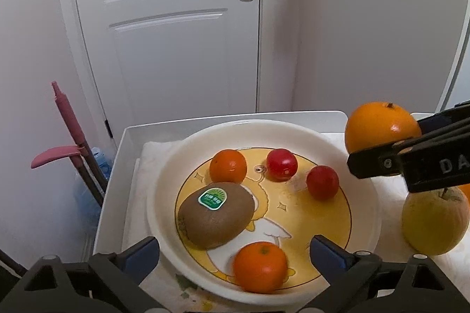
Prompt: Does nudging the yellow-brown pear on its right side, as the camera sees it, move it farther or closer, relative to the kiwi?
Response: closer

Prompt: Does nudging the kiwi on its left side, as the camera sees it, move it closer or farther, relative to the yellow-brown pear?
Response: closer

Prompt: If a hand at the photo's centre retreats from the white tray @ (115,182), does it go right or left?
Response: right

